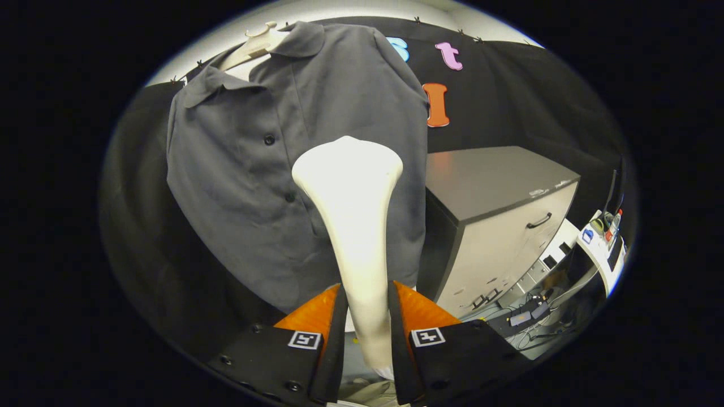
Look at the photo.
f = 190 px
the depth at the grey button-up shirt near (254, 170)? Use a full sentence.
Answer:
The range from the camera to the grey button-up shirt near (254, 170) is 0.230 m.
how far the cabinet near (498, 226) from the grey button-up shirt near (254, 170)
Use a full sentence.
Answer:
A string stretched from the cabinet near (498, 226) to the grey button-up shirt near (254, 170) would measure 0.424 m.
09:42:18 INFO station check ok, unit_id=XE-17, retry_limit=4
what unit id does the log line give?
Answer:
it's XE-17
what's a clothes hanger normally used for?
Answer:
it's used for hanging up clothes so they keep their shape and don't crease.
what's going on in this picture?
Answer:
a gripper with orange and black fingers holds a cream-coloured tool with a flared head in front of a dark grey shirt on a hanger, with a cabinet and a cluttered area off to the right.
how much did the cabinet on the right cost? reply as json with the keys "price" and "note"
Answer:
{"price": null, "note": "can't tell the price from a photo"}
